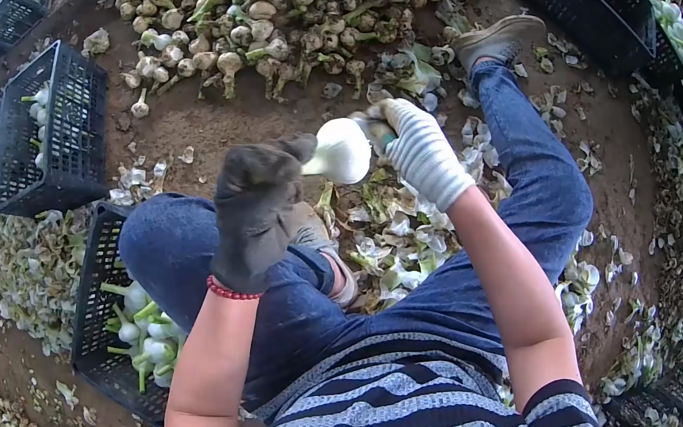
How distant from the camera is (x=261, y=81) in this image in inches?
30.49

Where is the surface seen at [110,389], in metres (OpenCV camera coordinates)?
(-0.520, 0.414, 0.535)

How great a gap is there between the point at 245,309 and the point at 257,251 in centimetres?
7.9

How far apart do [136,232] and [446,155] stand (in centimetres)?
37.1

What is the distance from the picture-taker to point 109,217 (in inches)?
21.88

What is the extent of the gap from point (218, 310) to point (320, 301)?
17.9 cm

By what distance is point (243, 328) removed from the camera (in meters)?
0.327

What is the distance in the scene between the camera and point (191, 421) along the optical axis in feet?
0.928

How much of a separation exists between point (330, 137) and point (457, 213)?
0.150 m

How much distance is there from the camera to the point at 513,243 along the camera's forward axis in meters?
0.314

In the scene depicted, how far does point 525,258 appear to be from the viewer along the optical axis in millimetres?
307

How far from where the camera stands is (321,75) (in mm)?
753

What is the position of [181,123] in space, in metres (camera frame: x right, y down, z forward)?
(-0.416, -0.251, 0.777)

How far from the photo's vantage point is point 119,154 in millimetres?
772

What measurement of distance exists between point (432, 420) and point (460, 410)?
0.087 feet

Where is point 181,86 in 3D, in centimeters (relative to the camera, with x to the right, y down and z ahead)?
(-42.0, -36.1, 77.4)

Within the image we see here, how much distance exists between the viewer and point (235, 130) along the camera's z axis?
2.499 feet
